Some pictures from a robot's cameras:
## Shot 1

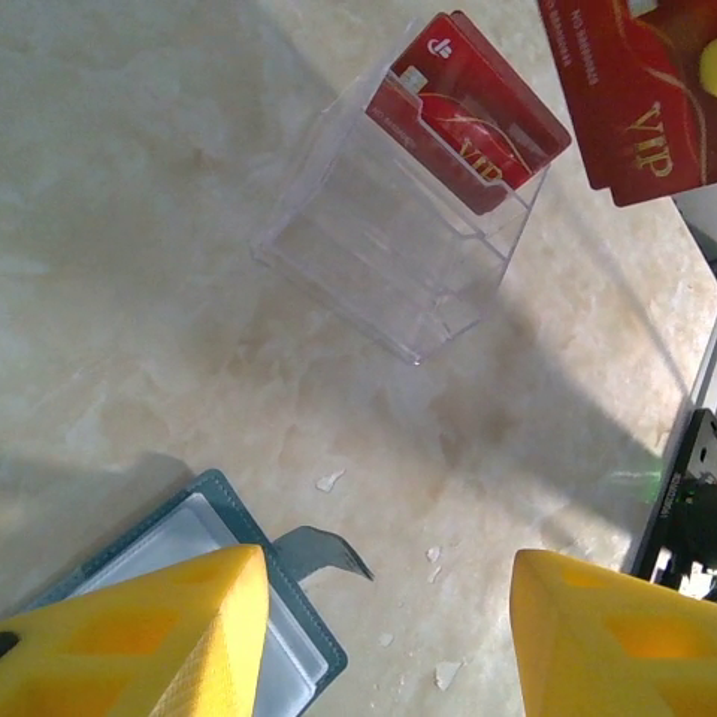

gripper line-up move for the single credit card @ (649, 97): 100 millimeters right and 65 millimeters up
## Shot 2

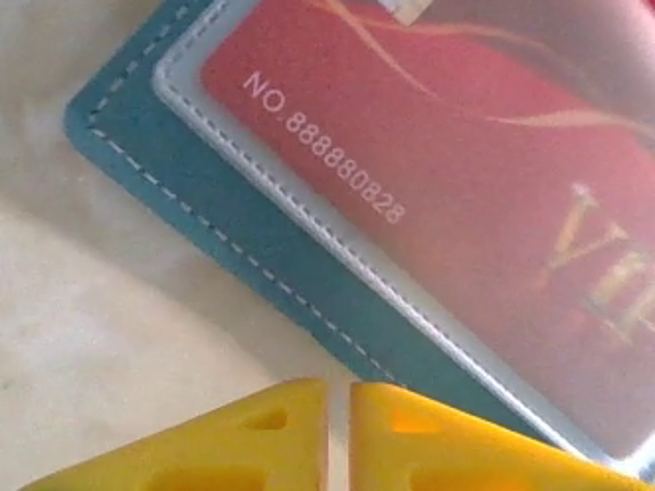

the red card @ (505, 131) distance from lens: 103 millimeters
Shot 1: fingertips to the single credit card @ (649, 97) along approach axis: 178 millimeters
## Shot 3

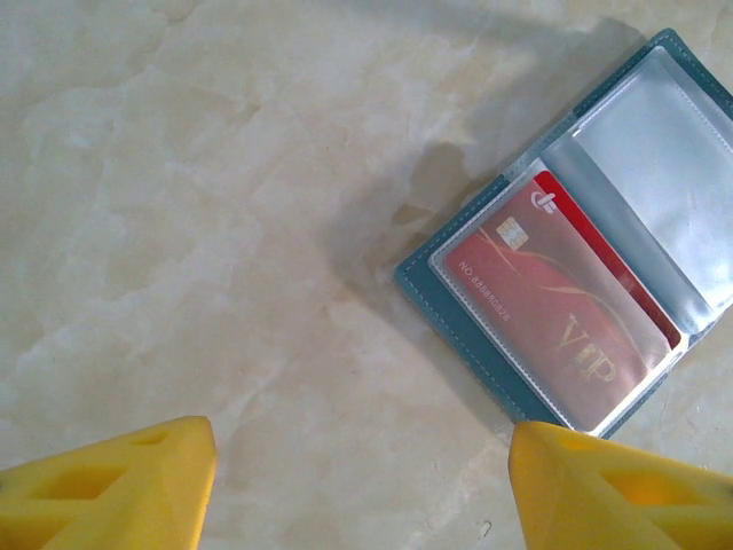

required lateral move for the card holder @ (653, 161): right
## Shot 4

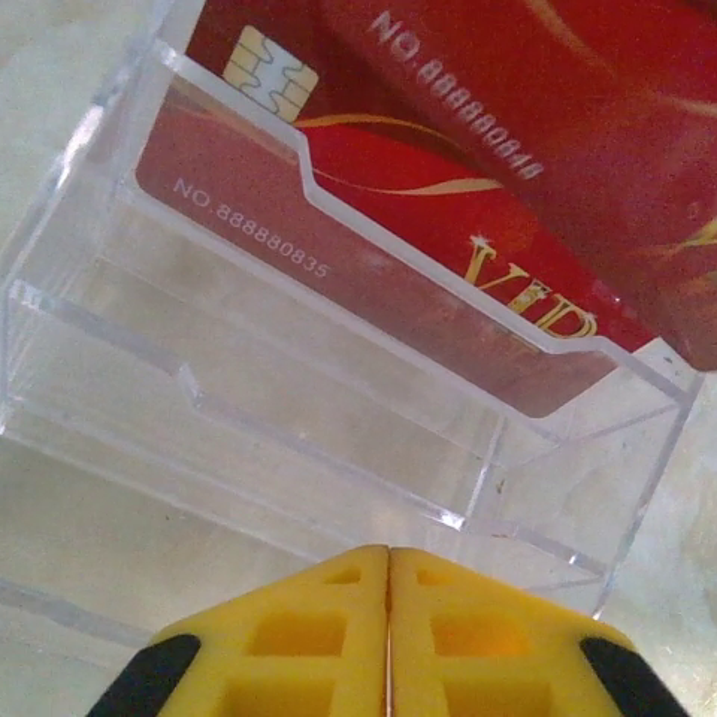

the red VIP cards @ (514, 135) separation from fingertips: 68 millimeters
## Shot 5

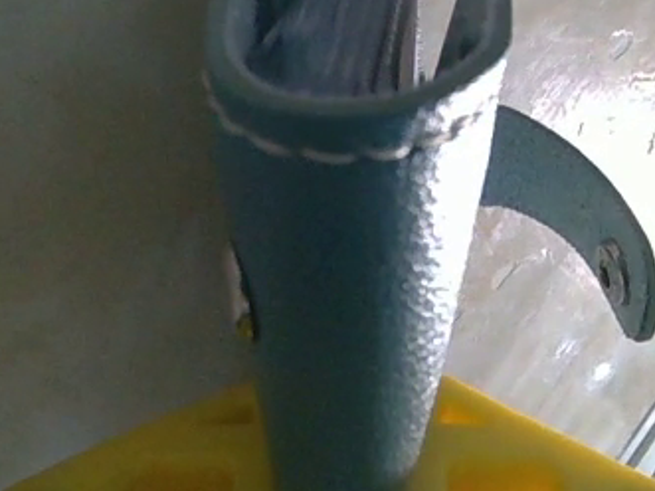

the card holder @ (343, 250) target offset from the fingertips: 0 millimeters right, 42 millimeters up and 25 millimeters back
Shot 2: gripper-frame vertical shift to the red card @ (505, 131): 27 millimeters up
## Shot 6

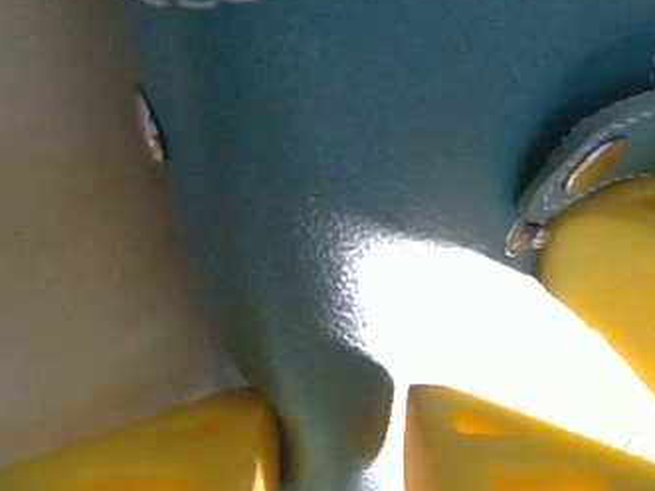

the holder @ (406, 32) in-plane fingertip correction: 6 millimeters right and 50 millimeters up
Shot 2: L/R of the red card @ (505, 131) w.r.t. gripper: right
